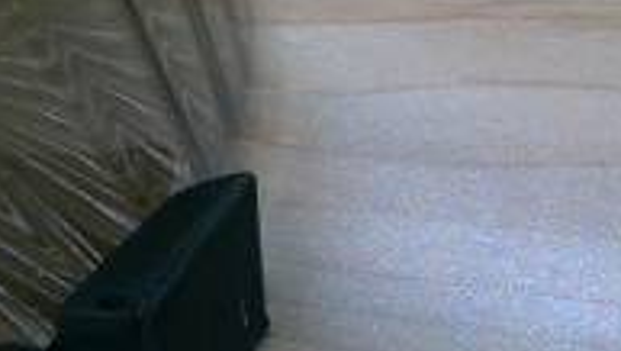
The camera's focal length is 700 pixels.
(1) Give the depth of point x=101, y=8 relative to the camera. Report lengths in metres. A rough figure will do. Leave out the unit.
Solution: 0.08
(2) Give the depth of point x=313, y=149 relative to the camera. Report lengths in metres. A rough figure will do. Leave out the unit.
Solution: 0.12
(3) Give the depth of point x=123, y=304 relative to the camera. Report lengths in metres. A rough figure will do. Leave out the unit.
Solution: 0.07
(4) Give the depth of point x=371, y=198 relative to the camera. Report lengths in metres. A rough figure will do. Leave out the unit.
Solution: 0.12
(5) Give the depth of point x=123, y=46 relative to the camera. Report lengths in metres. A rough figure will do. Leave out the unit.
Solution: 0.08
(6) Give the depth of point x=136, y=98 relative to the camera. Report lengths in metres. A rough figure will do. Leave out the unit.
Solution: 0.09
